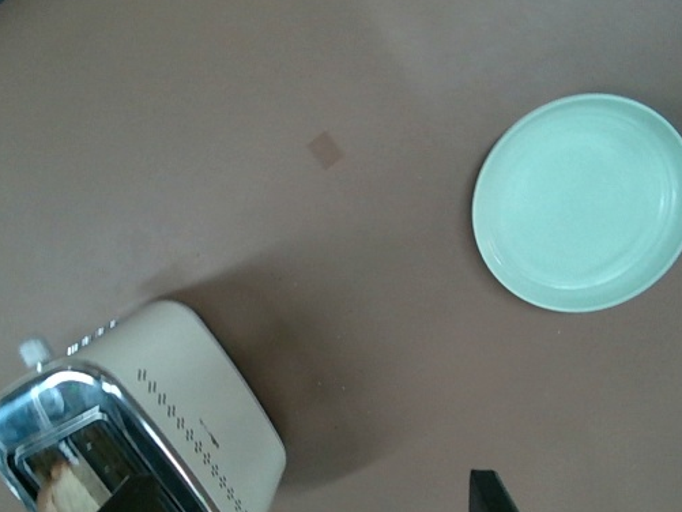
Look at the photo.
- If the gripper sweeps from the far right of the camera view to the far left, does it pass the toaster before or after passing its current position?
- after
- Does the toaster fall inside the left half of the frame?
- yes
